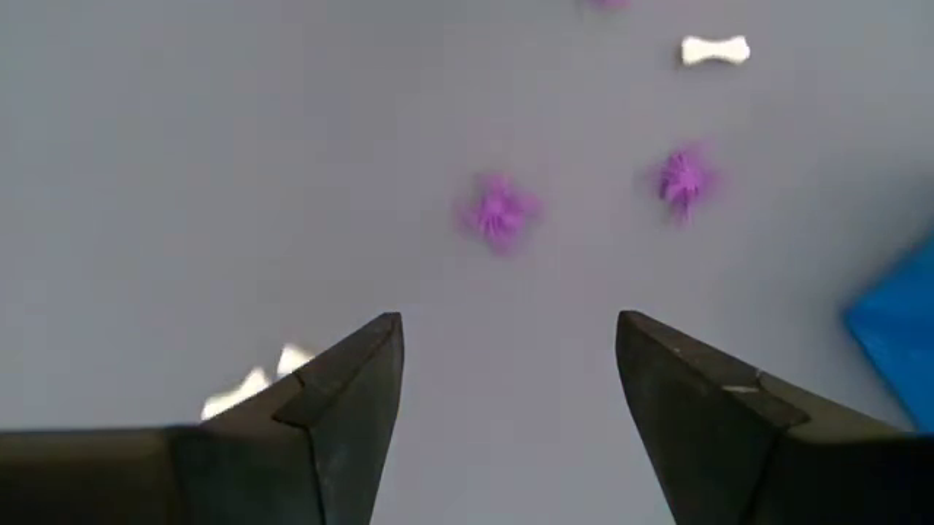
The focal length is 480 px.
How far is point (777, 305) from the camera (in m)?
0.197
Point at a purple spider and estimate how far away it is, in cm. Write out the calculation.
Position in the image: (501, 212)
Edges: (477, 196), (523, 231)
Span in pixels = sqrt((523 - 477)^2 + (231 - 196)^2) = 58 px
Actual span: about 2.2 cm
Depth = focal length * actual span / span in pixels = 480 * 2.2 / 58 = 18.2 cm
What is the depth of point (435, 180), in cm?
17.7
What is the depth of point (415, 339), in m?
0.182
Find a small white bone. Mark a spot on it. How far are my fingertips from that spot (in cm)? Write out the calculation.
Where the fingertips would meet: pixel (511, 344), depth: about 10.9 cm
Small white bone: pixel (702, 50), depth: about 18.0 cm
Forward = object depth - fingertip depth = 18.0 - 10.9 = 7.1 cm
Right of the fingertips: about 8.0 cm
Down from the fingertips: about -10.0 cm
Total distance = sqrt(forward^2 + right^2 + down^2) = sqrt(7.1^2 + 8.0^2 + (-10.0)^2) = 14.6 cm
